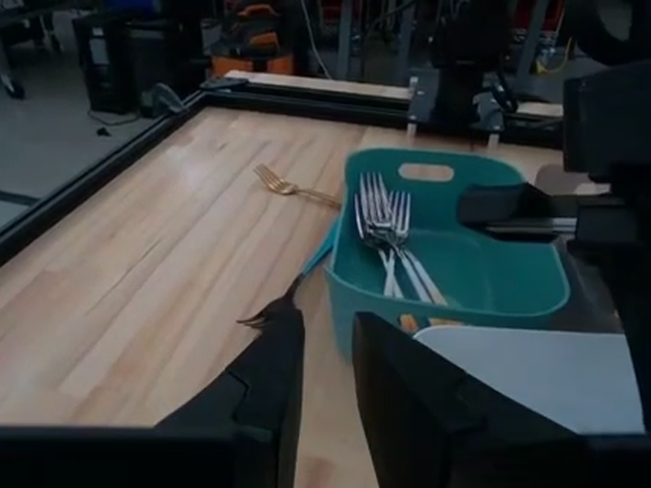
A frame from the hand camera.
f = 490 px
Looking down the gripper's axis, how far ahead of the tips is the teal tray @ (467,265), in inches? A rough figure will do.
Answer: Roughly 12 in ahead of the tips.
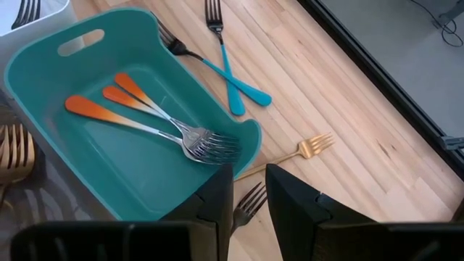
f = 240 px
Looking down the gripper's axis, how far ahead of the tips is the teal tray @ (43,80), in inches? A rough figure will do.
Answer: Roughly 5 in ahead of the tips.
